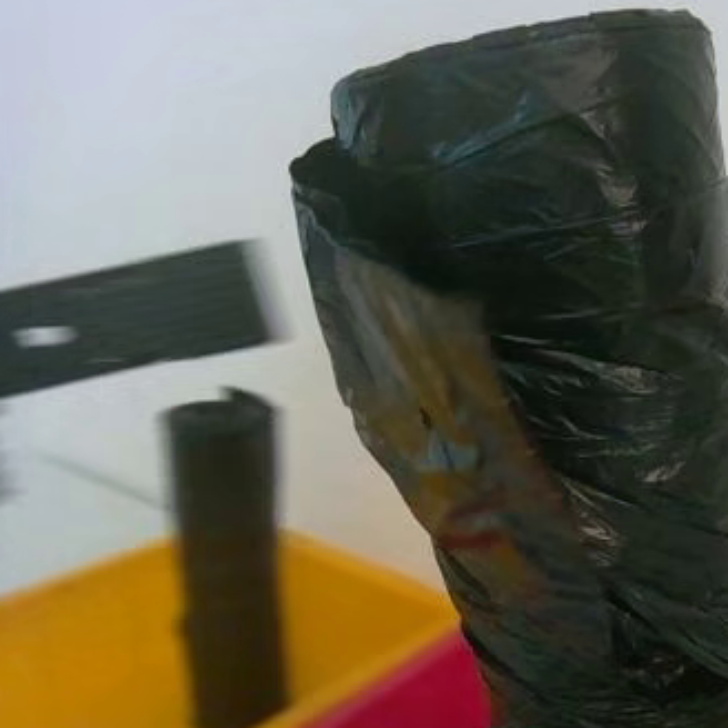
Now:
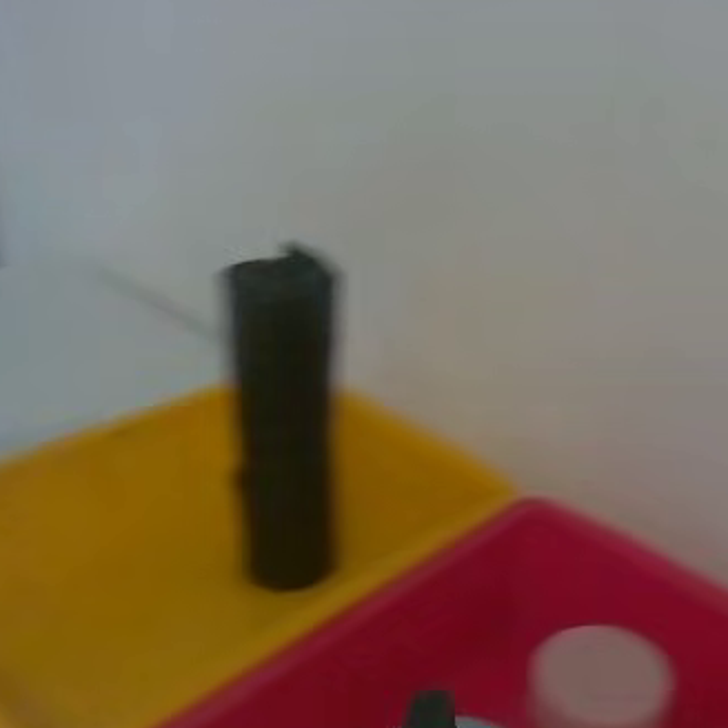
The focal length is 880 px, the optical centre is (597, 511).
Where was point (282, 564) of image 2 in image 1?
[224, 705]
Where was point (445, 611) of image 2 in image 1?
out of view
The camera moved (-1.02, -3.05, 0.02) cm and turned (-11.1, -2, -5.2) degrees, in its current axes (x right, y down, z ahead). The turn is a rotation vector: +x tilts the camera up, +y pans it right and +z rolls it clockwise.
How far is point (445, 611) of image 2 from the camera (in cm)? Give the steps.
Match in image 1: out of view, so can't triangulate
Estimated depth ≈ 41.2 cm
